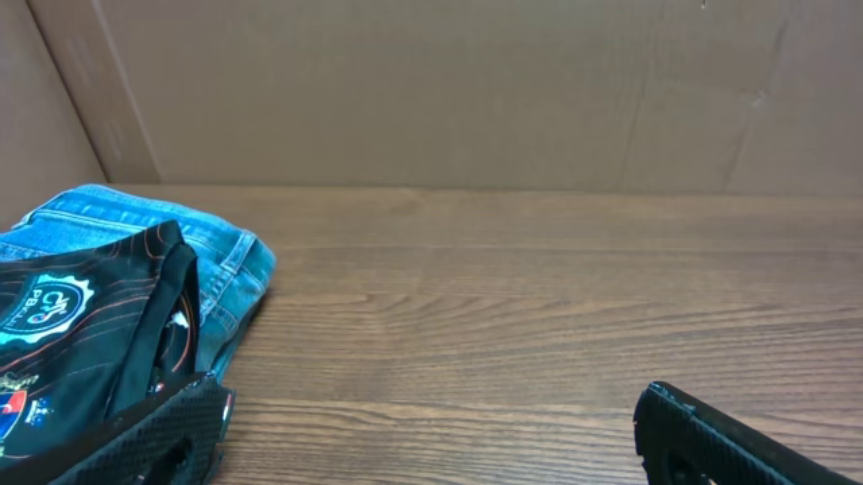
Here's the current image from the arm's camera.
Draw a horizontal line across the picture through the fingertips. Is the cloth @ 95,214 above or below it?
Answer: The cloth @ 95,214 appears above the fingertips in the picture.
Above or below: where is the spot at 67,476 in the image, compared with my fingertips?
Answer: In the image, the spot at 67,476 is below the fingertips.
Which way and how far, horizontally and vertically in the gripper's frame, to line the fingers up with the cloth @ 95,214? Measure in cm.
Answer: The gripper should go 26.0 cm left and 5.5 cm down.
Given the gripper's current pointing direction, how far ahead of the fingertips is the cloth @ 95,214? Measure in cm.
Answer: Something like 23.8 cm.
